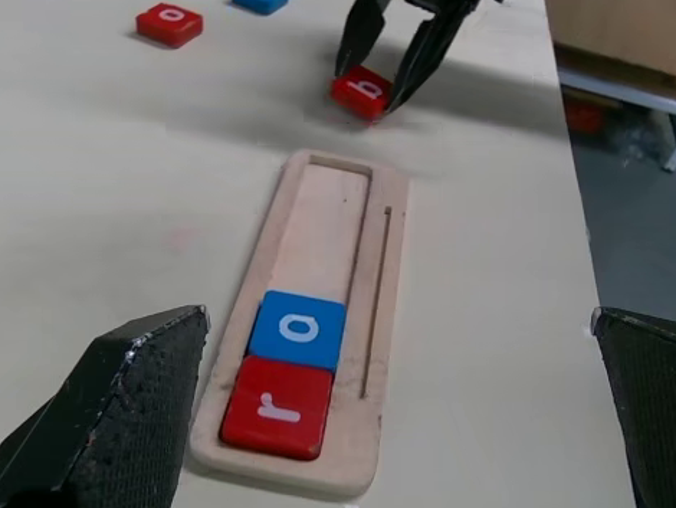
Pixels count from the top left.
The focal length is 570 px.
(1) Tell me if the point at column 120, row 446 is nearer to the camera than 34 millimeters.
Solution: No.
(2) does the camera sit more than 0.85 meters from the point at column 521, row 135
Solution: No.
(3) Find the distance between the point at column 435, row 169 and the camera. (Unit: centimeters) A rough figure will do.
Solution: The camera is 31 centimeters from the point at column 435, row 169.
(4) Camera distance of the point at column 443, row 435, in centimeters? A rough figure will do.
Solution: The point at column 443, row 435 sits about 20 centimeters away.
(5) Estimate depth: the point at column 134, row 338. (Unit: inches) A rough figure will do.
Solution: 3 inches or so.
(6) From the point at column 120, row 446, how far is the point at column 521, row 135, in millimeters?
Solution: It's about 330 millimeters.
